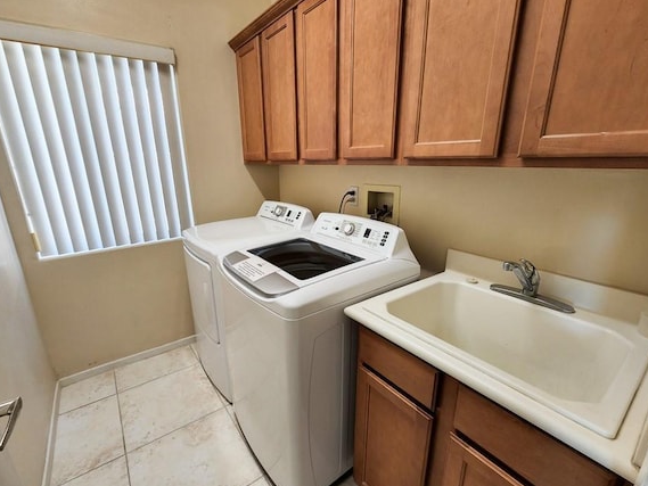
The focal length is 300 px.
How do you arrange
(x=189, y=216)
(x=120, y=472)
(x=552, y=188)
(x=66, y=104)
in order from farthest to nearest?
1. (x=189, y=216)
2. (x=66, y=104)
3. (x=120, y=472)
4. (x=552, y=188)

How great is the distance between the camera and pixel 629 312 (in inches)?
37.6

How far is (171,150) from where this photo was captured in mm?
2060

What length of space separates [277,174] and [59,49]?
58.4 inches

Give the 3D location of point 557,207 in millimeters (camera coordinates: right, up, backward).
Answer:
(823, 124, -1082)

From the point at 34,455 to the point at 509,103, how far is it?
2263mm

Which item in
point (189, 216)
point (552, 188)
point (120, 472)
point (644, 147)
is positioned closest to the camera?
point (644, 147)

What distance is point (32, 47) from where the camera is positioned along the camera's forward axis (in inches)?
61.5

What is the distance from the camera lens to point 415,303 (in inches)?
47.0

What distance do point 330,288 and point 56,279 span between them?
1832 millimetres

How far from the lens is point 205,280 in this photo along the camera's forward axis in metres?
1.65

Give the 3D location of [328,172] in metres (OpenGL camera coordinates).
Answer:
(0.03, 0.47, -2.02)

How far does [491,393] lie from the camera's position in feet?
2.24

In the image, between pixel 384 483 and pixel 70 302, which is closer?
pixel 384 483

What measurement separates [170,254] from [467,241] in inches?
77.0

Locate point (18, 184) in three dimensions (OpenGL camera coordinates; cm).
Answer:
(-170, 32, -162)

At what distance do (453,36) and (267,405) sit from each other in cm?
148

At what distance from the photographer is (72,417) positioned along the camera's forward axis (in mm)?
1722

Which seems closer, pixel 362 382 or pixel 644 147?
pixel 644 147

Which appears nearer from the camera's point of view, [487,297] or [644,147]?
[644,147]

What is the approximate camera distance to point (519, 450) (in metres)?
0.68

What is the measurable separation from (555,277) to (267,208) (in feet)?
5.83

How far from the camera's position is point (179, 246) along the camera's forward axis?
7.21 feet
